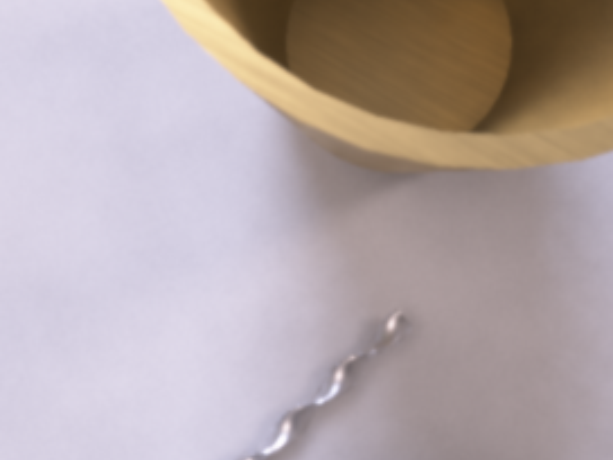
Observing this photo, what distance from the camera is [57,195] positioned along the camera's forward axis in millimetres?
169

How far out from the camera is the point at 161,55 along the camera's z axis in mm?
170

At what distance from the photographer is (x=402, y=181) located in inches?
6.58

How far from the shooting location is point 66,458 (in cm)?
16.6

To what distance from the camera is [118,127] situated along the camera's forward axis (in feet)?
0.555

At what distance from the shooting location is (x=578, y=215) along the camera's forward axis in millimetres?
166
